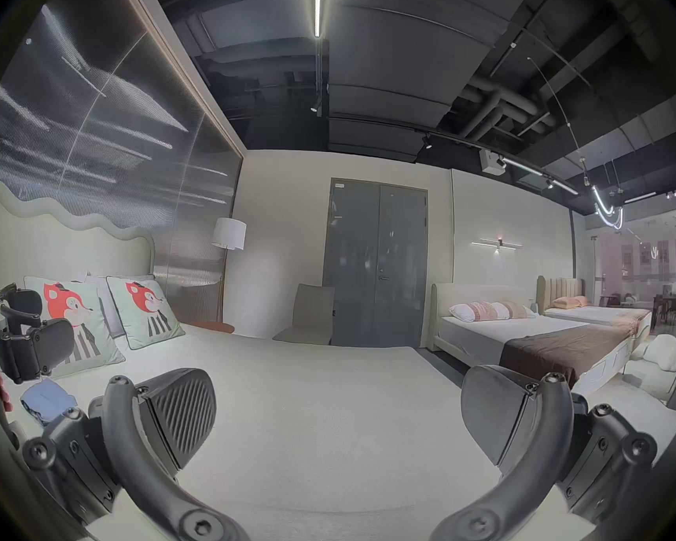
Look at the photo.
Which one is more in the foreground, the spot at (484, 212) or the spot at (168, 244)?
The spot at (168, 244)
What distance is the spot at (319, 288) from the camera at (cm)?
213 cm
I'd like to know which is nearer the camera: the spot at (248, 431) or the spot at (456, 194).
The spot at (248, 431)
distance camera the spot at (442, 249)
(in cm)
303 cm
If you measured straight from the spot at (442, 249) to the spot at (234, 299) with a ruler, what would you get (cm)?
301 cm
